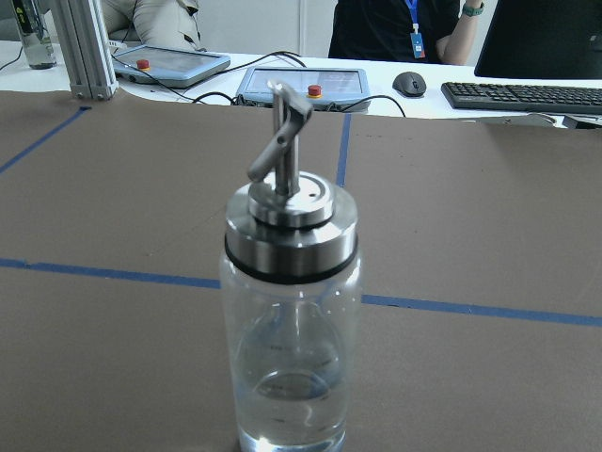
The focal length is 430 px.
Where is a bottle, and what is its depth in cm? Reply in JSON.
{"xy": [292, 259], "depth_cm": 15.0}
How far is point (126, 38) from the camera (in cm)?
161.1
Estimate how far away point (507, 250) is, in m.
0.416
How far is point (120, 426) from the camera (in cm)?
26.4
